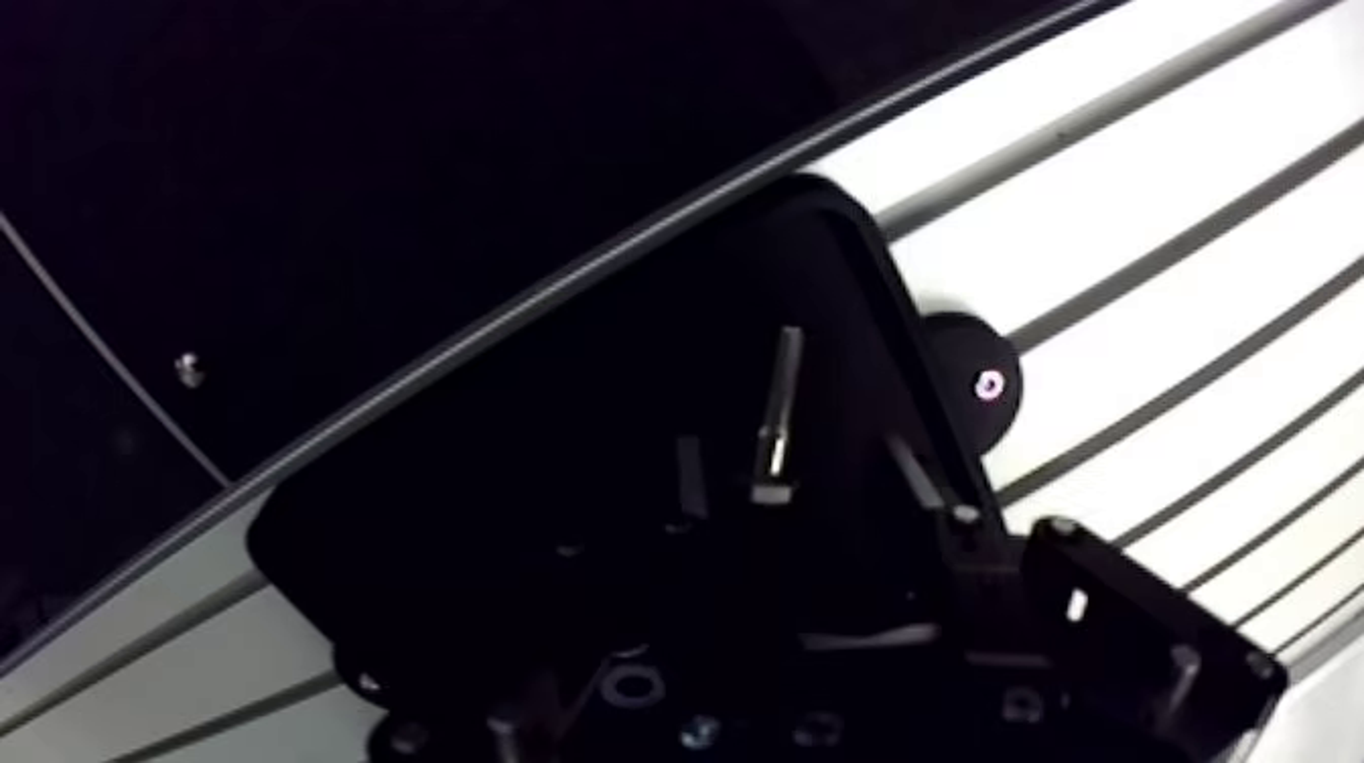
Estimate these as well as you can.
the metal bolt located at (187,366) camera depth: 8.0 inches
